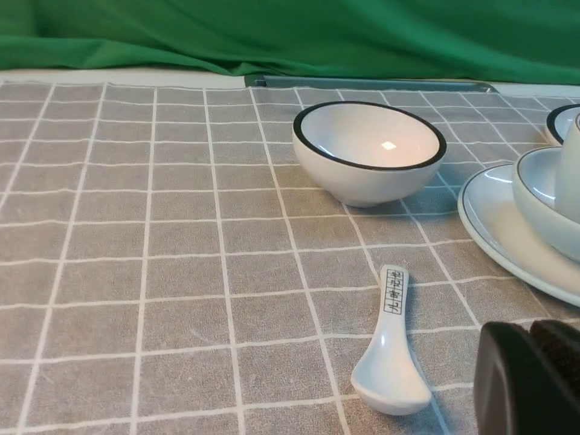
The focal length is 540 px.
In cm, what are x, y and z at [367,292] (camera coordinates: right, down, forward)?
(4.7, 4.5, 32.8)

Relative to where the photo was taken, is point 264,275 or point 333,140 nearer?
point 264,275

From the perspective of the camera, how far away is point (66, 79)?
1.794ft

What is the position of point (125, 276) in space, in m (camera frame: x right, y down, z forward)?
(-0.095, 0.034, 0.322)

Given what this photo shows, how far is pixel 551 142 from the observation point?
496mm

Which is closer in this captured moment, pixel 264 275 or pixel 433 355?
pixel 433 355

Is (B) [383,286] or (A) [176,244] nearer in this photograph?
(B) [383,286]

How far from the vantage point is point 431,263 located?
35.7 cm

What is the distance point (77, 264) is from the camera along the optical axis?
327mm

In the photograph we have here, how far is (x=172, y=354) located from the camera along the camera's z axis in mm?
277

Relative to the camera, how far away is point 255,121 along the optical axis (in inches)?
20.13

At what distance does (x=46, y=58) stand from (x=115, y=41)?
2.71 inches

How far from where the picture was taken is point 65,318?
292 mm

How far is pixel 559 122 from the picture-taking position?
20.81 inches

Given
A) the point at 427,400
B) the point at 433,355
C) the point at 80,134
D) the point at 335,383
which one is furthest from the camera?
the point at 80,134

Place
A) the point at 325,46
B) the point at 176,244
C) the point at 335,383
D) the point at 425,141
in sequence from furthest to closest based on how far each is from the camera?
the point at 325,46 → the point at 425,141 → the point at 176,244 → the point at 335,383

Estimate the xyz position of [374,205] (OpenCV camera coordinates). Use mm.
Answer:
(62, -9, 398)

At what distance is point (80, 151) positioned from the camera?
436 mm

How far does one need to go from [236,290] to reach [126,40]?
1.214 ft

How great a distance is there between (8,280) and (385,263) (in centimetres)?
22.3

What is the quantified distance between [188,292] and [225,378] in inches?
2.59

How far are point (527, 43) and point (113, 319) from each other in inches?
22.84
